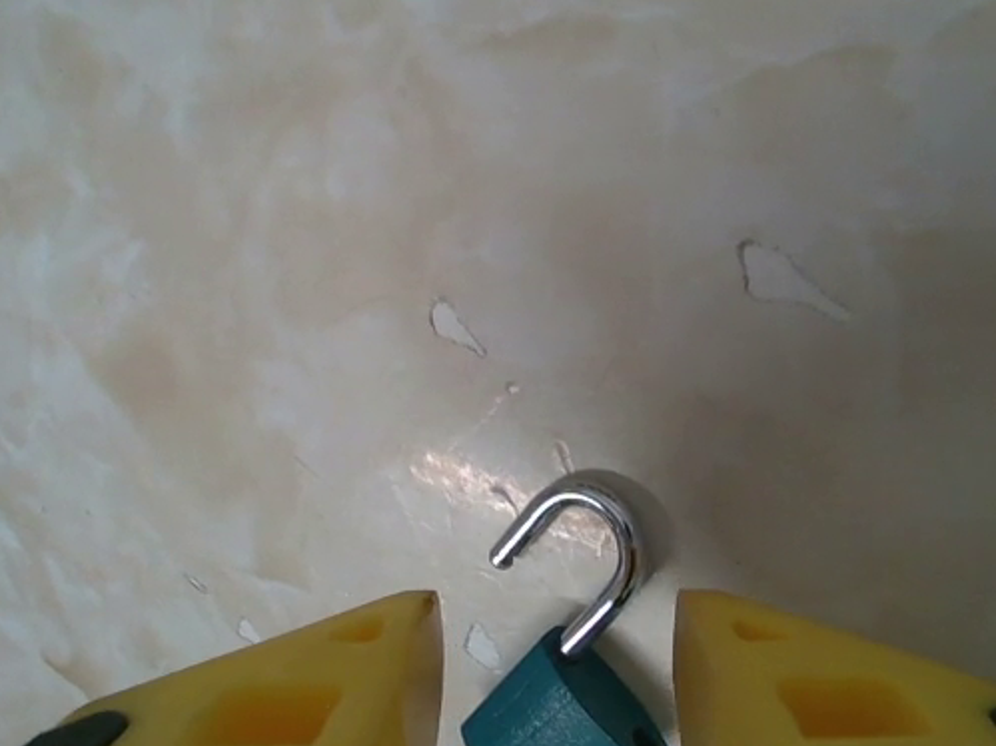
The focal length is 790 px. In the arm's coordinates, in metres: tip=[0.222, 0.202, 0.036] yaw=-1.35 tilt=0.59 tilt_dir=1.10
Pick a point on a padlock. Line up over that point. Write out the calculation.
Padlock: pixel (563, 733)
Where the gripper would land: (634, 559)
Gap right in the picture ≈ -0.007 m
Gap up in the picture ≈ -0.024 m
Picture right, in the arm's axes = (cos(yaw), sin(yaw)) = (cos(-1.35), sin(-1.35)) = (0.219, -0.976)
Picture up, in the arm's axes = (-sin(yaw), cos(yaw)) = (0.976, 0.219)
Move = gap right × picture right + gap up × picture up = -0.007 × (0.219, -0.976) + (-0.024) × (0.976, 0.219) = (-0.025, 0.002) m
Goal = tip + move = (0.222, 0.202) + (-0.025, 0.002) = (0.197, 0.204) m
Distance to move = √((-0.025)² + 0.002²) = 0.025 m
Lined up already (within 0.02 m)? 0.025 ≥ 0.02, so no
